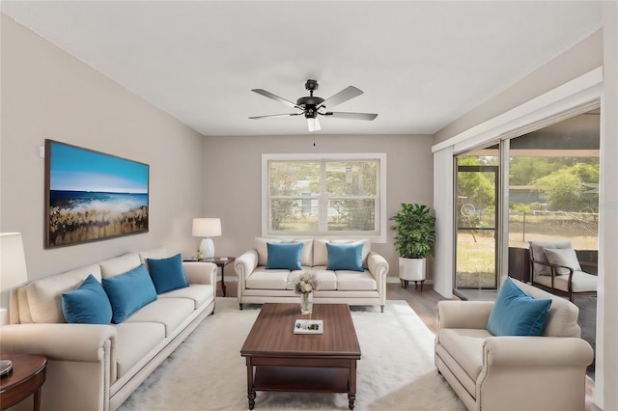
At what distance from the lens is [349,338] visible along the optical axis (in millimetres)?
2686

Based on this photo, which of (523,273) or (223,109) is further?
(223,109)

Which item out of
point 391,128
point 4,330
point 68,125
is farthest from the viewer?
point 391,128

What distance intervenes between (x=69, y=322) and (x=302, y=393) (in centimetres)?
175

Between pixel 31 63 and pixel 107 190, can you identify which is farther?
pixel 107 190

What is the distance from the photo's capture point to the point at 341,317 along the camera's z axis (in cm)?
320

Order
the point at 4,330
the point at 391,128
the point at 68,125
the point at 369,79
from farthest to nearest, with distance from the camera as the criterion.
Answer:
1. the point at 391,128
2. the point at 369,79
3. the point at 68,125
4. the point at 4,330

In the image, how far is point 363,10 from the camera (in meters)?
2.19

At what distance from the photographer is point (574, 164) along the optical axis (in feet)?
9.27

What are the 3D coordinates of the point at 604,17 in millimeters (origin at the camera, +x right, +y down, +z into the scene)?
(1861, -1181, 2139)

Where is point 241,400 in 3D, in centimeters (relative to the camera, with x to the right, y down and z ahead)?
(-49, 142, 246)

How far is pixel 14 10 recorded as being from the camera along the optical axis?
7.30ft

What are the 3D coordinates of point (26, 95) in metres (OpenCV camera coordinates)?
(-2.03, -0.79, 2.44)

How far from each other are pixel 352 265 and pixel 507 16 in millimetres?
3473

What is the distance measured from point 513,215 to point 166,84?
3.94 metres

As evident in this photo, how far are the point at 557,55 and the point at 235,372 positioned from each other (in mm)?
3749

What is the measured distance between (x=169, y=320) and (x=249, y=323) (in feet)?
4.10

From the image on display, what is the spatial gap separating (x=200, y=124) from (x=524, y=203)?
14.8ft

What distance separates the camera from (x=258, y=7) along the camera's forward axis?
2148 millimetres

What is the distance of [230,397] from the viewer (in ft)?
8.21

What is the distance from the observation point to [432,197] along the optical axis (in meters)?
6.00

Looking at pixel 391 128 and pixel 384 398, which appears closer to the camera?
pixel 384 398

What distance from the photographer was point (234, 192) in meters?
6.19
